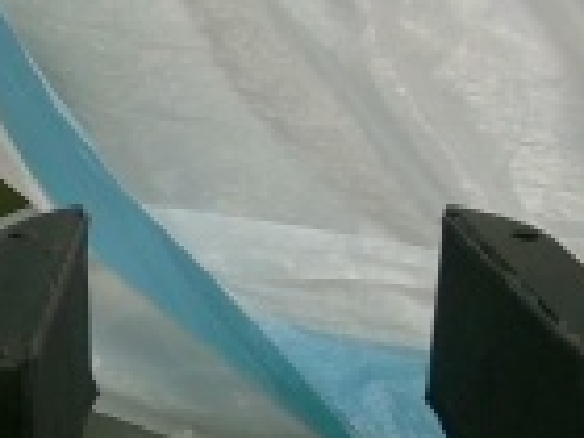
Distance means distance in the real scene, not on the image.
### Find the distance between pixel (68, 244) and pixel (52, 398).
The distance separating pixel (68, 244) and pixel (52, 398) is roughly 0.020 m.

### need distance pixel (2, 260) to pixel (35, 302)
The 3D distance between pixel (2, 260) and pixel (35, 302) comes to 0.011 m.

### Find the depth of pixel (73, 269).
The z-distance from the camera to pixel (73, 269) is 0.089 m.

